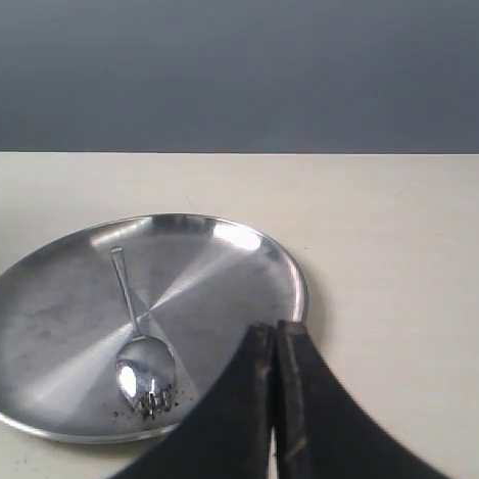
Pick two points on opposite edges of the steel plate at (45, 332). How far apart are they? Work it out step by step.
Actual span ≈ 25.0 cm
Edge pixels: (3, 420), (241, 224)
Span in pixels = √((241 - 3)² + (420 - 224)²) = 308 px
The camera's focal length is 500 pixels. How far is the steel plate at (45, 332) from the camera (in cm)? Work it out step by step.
Depth = focal length × actual span / span in pixels = 500 × 25.0 / 308 = 40.6 cm
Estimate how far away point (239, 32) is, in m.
0.866
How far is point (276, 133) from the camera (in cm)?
95.9
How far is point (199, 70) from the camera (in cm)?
90.5
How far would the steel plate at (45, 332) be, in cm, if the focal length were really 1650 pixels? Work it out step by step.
Depth = focal length × actual span / span in pixels = 1650 × 25.0 / 308 = 133.9 cm
